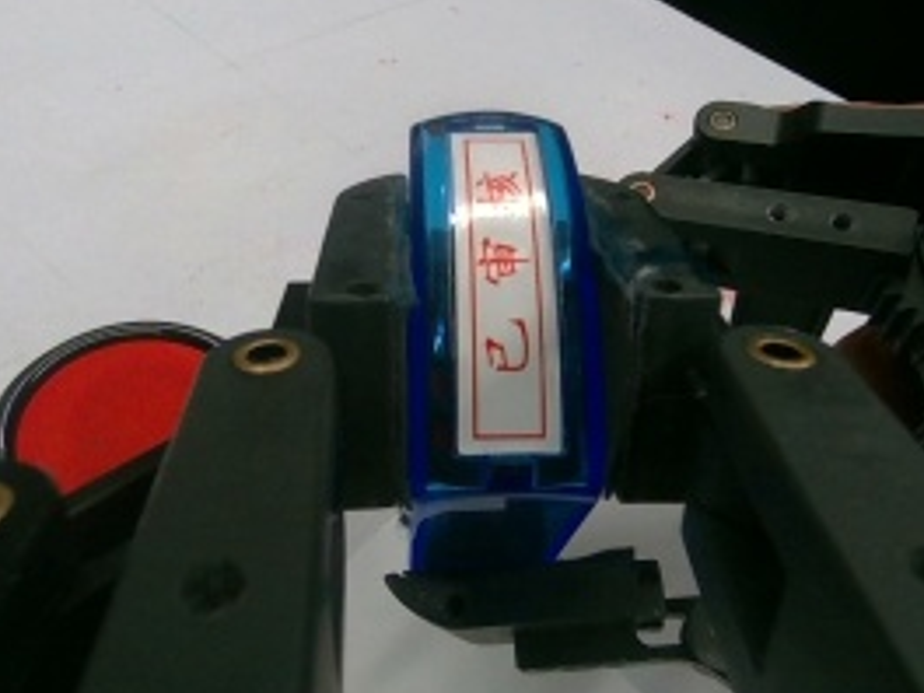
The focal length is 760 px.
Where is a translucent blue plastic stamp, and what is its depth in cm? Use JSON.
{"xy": [502, 327], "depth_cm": 9.1}
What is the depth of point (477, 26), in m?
0.398
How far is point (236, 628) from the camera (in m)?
0.048
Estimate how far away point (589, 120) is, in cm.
36.2
